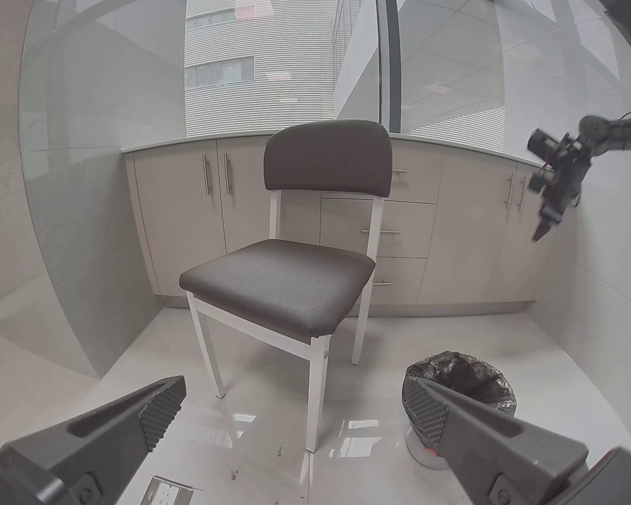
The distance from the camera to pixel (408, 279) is 38.5 inches.
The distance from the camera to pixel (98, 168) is 23.7 inches.
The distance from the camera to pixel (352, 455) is 19.6 inches.
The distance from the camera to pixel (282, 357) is 33.4 inches.
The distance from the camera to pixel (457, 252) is 36.8 inches.
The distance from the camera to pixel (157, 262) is 35.9 inches.
